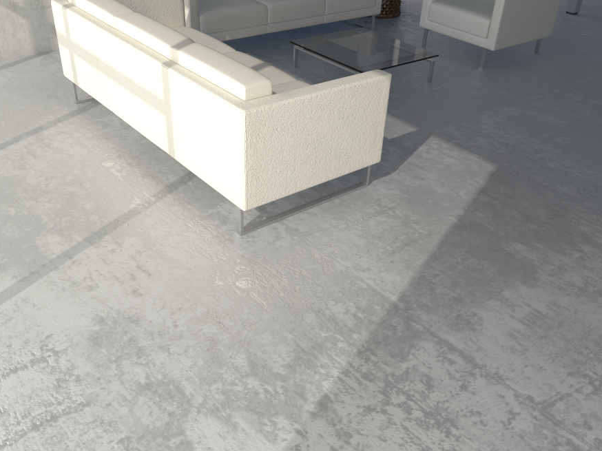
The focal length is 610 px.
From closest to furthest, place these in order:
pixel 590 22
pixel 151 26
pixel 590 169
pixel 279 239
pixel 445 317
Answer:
pixel 445 317, pixel 279 239, pixel 151 26, pixel 590 169, pixel 590 22

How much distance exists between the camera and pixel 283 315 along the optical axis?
7.29 ft

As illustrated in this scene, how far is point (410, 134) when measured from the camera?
3.60 m

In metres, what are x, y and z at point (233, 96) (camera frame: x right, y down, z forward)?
(-0.26, -0.50, 2.40)

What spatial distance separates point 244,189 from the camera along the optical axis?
246 centimetres

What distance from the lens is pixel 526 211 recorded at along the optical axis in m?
2.92

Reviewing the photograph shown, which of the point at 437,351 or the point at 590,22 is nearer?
the point at 437,351

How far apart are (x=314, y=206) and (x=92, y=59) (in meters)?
1.45

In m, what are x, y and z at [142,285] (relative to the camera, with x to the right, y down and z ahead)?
(-0.60, 0.23, 2.33)

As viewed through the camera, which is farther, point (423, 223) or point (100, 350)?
point (423, 223)

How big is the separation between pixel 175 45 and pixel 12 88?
1733 mm

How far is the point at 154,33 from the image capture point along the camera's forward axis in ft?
9.26

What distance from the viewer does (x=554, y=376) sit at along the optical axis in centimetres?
202

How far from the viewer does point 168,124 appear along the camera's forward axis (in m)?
2.80

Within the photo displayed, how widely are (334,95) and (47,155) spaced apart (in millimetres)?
1578

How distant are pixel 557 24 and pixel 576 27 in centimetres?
18

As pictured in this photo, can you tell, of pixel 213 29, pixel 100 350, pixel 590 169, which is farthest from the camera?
pixel 213 29

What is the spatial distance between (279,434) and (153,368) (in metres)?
0.48

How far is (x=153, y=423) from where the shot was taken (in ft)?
5.90

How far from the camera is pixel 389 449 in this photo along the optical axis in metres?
1.75

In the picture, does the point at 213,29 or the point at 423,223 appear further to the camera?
the point at 213,29

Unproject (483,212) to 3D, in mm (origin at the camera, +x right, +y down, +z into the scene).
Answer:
(870, -62, 2895)

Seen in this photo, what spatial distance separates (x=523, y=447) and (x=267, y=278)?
1.10 m
